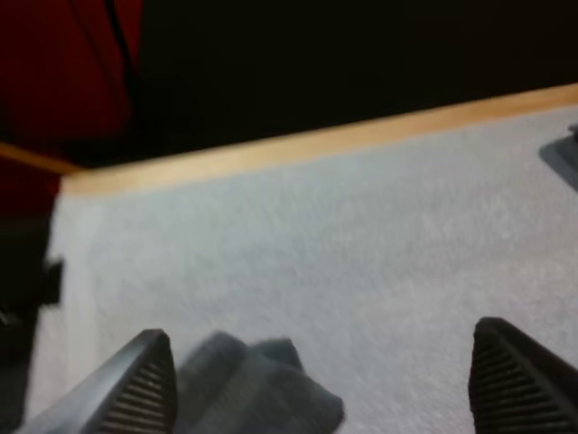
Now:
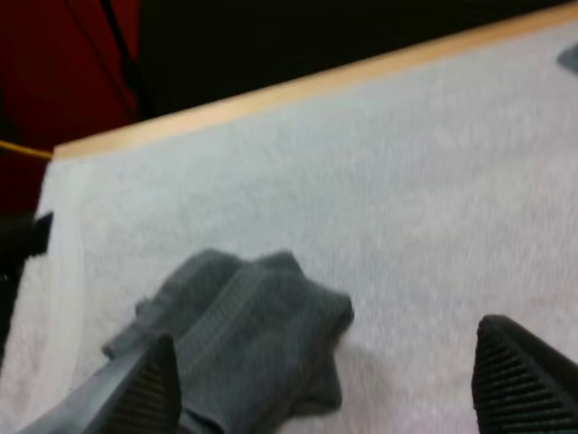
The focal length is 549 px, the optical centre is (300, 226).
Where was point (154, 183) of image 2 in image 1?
[161, 238]
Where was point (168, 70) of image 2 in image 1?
[165, 78]
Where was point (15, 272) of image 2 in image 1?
[28, 315]
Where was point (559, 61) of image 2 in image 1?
[540, 153]
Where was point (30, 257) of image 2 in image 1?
[44, 307]
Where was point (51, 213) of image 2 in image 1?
[62, 260]
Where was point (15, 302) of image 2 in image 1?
[33, 355]
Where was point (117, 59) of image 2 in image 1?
[116, 65]
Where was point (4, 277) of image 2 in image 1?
[15, 318]
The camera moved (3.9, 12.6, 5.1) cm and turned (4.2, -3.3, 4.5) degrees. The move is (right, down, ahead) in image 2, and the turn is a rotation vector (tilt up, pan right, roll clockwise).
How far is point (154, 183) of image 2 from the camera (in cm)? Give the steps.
Match in image 1: (161, 238)
Lens distortion: small
Without the rotation = (161, 238) rotated by (-4.2, 3.3, -4.5) degrees = (197, 288)
Disparity in y = 288 - 183 = 105 px
Pixels from centre = 288 - 226 = 62 px
Depth = (focal length · move down - pixels from centre · move ahead) / disparity = (549 · 12.6 - 62 · 5.1) / 105 = (6917.4 - 316.2) / 105 = 6601.2 / 105 = 62.9 cm
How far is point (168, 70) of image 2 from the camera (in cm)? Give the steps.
Match in image 1: (165, 78)
Lens distortion: small
Without the rotation = (165, 78) rotated by (-4.2, 3.3, -4.5) degrees = (191, 131)
Disparity in y = 131 - 70 = 61 px
Pixels from centre = 131 - 226 = -95 px
Depth = (focal length · move down - pixels from centre · move ahead) / disparity = (549 · 12.6 - (-95) · 5.1) / 61 = (6917.4 - (-484.5)) / 61 = 7401.9 / 61 = 121.3 cm
